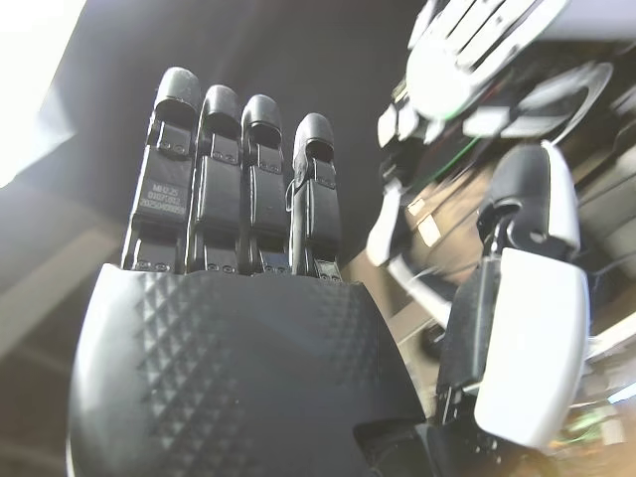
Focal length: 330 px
Input: I'd like the distance from the camera to point (x=611, y=357).
(A) 499 mm (B) 1057 mm (C) 2241 mm (D) 4749 mm
Output: (A)
